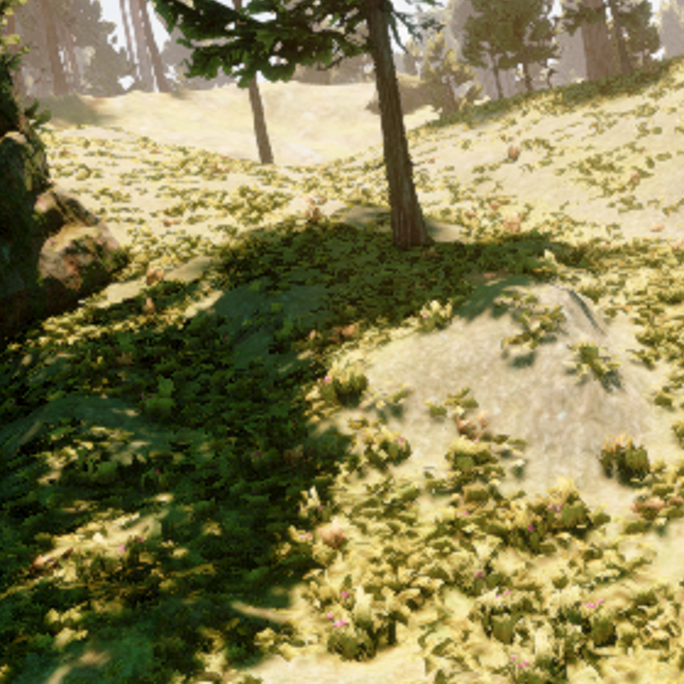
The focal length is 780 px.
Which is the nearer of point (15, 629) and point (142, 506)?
point (15, 629)

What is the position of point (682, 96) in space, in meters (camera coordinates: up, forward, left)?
(8.31, 24.55, -11.52)

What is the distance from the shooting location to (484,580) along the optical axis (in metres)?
8.13

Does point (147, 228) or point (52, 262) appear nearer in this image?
point (52, 262)

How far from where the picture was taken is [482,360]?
11540 millimetres

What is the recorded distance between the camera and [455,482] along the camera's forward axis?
9812 mm

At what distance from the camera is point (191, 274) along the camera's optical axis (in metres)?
18.4

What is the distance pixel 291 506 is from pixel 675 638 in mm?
4609

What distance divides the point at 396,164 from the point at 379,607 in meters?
12.2

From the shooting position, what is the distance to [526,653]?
710 cm

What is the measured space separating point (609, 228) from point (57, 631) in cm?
1775

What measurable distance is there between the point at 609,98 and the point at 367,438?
70.5ft

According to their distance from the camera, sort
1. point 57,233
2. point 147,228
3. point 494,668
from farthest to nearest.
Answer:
1. point 147,228
2. point 57,233
3. point 494,668

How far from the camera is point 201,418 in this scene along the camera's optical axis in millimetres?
12179

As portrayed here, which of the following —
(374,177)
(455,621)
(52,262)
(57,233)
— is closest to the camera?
(455,621)

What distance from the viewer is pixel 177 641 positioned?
23.4 feet

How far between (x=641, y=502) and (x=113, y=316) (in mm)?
11246

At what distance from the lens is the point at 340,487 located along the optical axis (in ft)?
32.9

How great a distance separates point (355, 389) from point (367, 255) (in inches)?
269

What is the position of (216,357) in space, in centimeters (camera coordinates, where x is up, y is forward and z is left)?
(-27, 1413, 199)

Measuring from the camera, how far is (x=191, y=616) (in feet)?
25.4

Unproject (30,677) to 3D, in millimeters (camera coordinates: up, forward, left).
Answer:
(-2778, 7173, 2459)

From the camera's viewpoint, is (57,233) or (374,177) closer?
(57,233)
